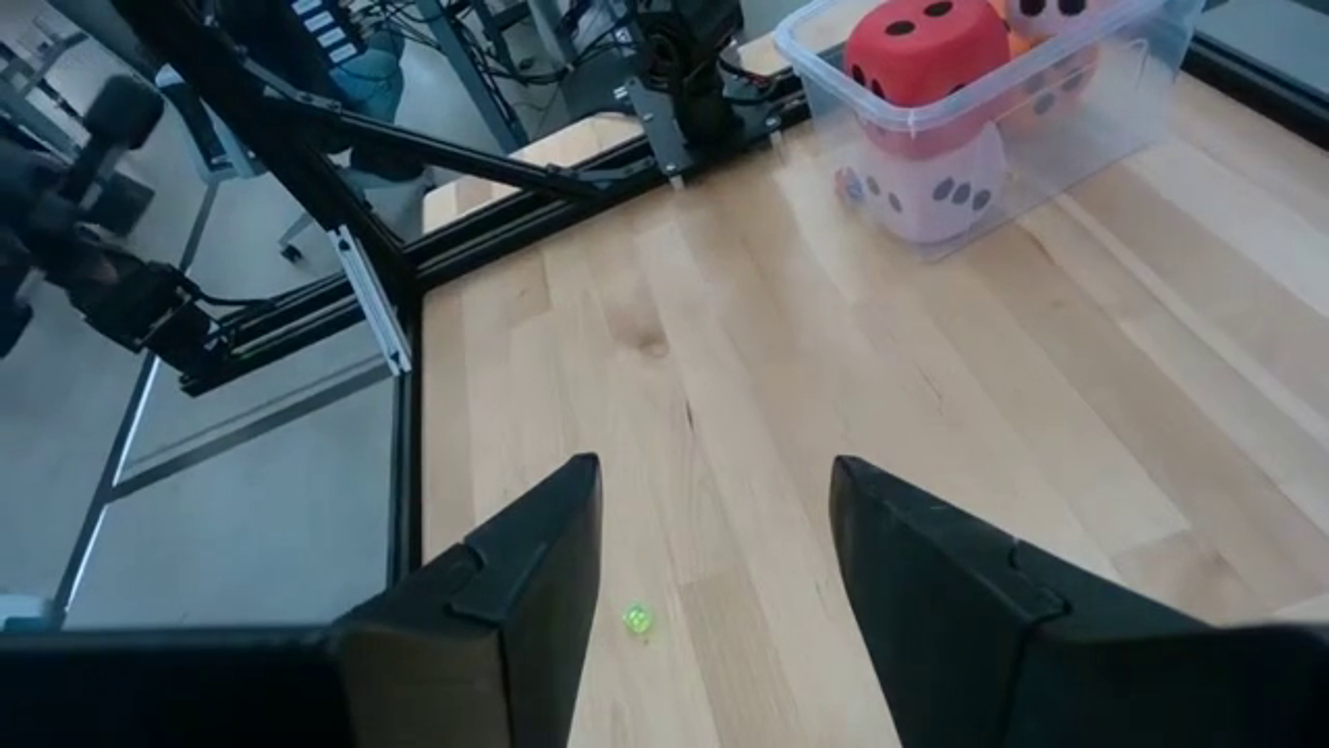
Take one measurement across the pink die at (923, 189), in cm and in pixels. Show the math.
Real size ~ 11.8 cm
Edges: (854, 201), (1006, 175)
Size in the image = sqrt((1006 - 854)**2 + (201 - 175)**2) = 154 px
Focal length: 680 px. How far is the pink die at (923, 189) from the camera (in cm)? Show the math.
Distance from the camera = focal length * real size / size in the image = 680 * 11.8 / 154 = 52.1 cm
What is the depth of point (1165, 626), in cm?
5.8
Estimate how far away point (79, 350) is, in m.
2.79
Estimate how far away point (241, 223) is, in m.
2.90
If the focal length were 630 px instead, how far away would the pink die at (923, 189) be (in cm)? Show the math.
Distance from the camera = focal length * real size / size in the image = 630 * 11.8 / 154 = 48.3 cm
